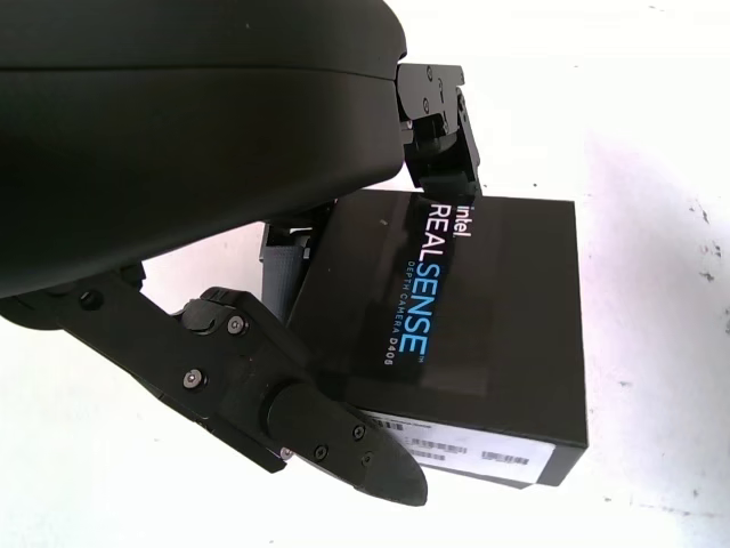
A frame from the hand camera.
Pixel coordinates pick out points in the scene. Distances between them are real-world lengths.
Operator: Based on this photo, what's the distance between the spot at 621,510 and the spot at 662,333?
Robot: 9.5 centimeters.
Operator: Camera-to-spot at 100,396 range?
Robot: 23.0 centimeters.
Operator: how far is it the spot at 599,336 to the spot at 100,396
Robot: 26.4 centimeters.
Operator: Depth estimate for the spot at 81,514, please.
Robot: 20.4 centimeters.
